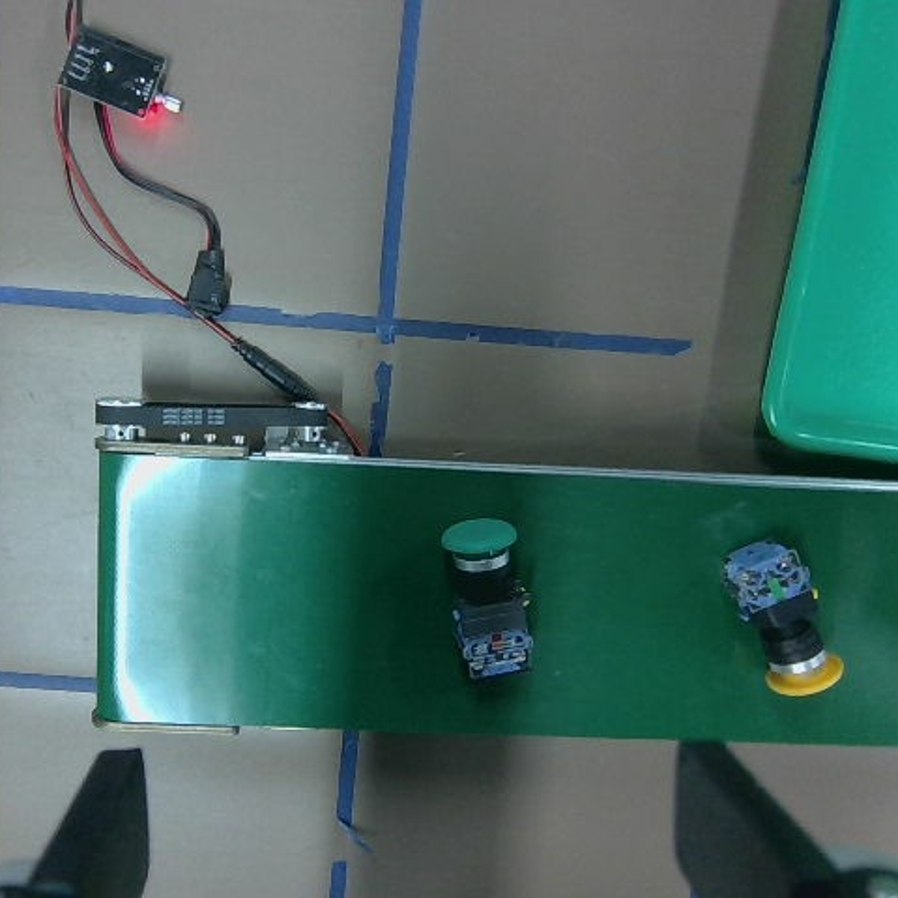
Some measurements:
(1) From the wrist camera view, how far is the green-capped button near column 483, row 537 from the fingertips?
A. 0.308 metres B. 0.084 metres C. 0.161 metres
Solution: A
